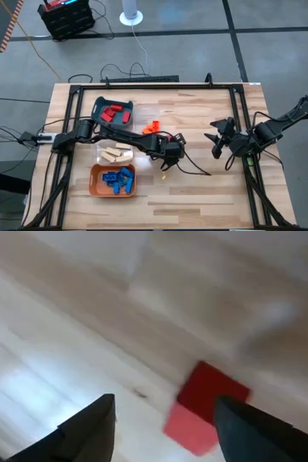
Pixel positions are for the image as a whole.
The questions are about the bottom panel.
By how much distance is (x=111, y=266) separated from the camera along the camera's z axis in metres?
0.139

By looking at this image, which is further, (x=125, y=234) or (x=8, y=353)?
(x=8, y=353)

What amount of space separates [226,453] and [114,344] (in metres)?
0.092

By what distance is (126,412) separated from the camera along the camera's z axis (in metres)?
0.186

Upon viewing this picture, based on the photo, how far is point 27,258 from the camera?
16.7cm

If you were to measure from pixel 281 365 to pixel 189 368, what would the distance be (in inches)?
1.72

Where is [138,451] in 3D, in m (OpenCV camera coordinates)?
(-0.012, 0.078, 0.201)

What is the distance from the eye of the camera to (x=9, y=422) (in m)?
0.309

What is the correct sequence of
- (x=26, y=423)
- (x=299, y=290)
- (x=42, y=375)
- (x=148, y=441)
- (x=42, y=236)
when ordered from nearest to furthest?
(x=299, y=290) → (x=42, y=236) → (x=148, y=441) → (x=42, y=375) → (x=26, y=423)

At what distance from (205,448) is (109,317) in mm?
89

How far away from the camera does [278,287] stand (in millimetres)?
106

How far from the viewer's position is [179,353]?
0.142 meters

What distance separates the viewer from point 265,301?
0.110 m

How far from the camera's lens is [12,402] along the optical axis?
0.911 ft

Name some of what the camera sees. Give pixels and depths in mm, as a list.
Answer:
- red block [205,408]: 133 mm

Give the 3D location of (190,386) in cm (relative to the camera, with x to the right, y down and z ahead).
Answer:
(1.8, 2.0, 13.7)

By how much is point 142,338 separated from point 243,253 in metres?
0.066

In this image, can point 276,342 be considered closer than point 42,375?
Yes
